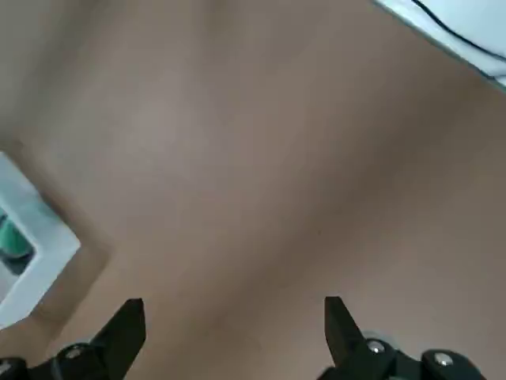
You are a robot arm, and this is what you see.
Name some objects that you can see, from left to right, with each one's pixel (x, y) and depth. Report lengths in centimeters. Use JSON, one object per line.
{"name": "green object", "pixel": [13, 244], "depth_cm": 60.6}
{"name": "white box", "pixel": [54, 244], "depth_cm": 56.2}

